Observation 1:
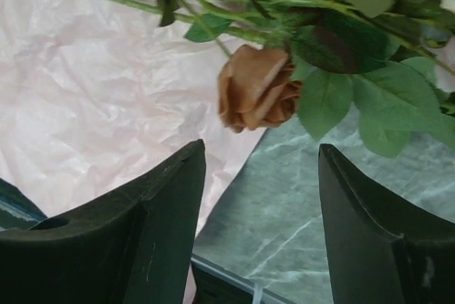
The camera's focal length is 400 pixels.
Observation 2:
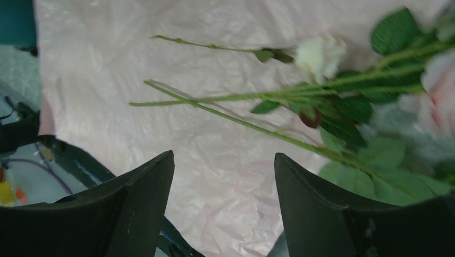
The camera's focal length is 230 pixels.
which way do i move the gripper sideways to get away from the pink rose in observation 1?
left
